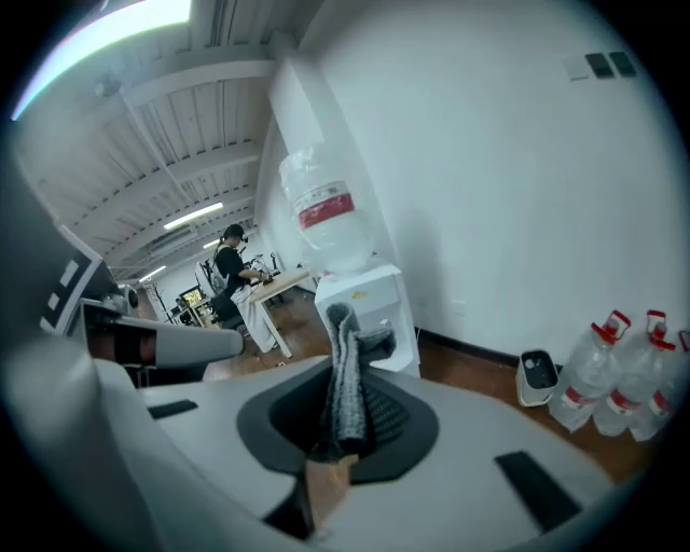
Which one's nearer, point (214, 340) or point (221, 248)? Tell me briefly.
Point (214, 340) is closer to the camera.
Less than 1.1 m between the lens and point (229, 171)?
nope
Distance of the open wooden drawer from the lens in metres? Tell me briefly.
I can't spot any open wooden drawer.
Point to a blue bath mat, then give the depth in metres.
I can't see the blue bath mat here.
